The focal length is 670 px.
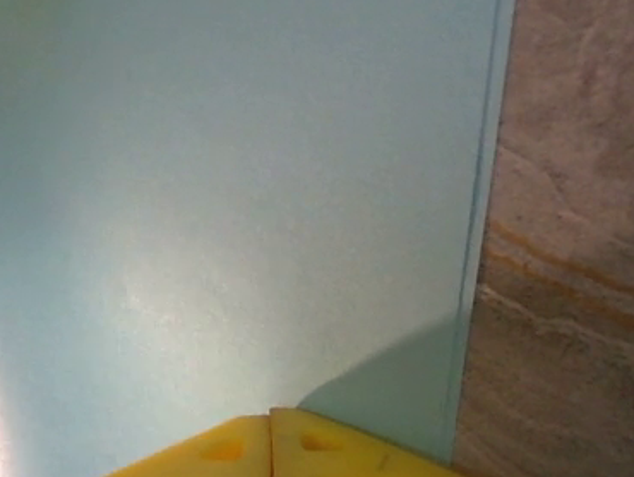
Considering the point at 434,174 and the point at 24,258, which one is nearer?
the point at 434,174

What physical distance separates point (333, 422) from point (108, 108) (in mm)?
54

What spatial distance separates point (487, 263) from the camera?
0.235 feet

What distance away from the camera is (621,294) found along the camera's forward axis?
65 mm

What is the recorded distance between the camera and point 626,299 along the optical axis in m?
0.065

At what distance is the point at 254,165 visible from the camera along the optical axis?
84 mm

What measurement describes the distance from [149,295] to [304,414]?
0.101 ft

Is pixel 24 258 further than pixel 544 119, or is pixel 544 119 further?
pixel 24 258

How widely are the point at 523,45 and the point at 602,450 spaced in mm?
41

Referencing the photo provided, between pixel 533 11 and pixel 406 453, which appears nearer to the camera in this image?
pixel 533 11

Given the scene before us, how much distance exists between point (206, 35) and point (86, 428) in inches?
3.15

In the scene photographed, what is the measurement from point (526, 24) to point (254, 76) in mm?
32

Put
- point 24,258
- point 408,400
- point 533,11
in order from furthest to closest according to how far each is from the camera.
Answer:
point 24,258 → point 408,400 → point 533,11

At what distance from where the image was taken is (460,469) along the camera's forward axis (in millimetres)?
81

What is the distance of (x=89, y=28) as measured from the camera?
93 mm

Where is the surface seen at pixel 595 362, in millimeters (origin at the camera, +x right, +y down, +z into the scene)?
(27, 12, 69)

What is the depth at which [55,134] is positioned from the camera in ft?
0.344

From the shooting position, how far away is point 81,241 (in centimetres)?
10.9

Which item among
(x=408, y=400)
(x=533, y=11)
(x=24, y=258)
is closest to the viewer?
(x=533, y=11)

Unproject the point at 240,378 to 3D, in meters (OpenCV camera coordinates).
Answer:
(-0.011, 0.020, 0.097)

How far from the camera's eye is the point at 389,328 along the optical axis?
8.1 centimetres

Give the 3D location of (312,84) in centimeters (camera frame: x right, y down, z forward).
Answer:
(-0.1, -1.8, 7.6)
